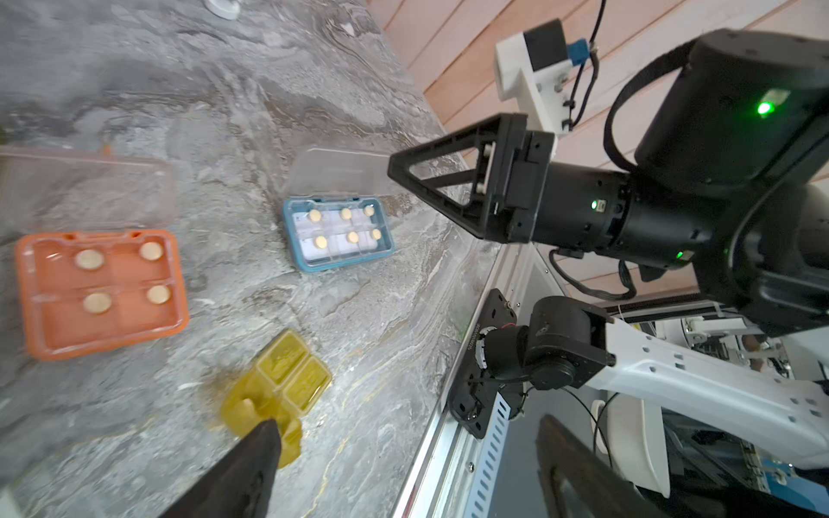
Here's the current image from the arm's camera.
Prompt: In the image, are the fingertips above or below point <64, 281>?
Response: Below.

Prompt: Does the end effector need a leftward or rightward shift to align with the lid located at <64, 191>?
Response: left

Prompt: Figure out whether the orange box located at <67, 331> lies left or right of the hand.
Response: left

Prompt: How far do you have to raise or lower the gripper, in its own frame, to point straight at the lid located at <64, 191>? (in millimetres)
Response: up: 45

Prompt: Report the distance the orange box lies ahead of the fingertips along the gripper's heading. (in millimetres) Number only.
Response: 64

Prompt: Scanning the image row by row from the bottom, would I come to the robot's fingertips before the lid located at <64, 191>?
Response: Yes.

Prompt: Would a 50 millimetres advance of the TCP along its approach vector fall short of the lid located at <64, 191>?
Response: Yes.

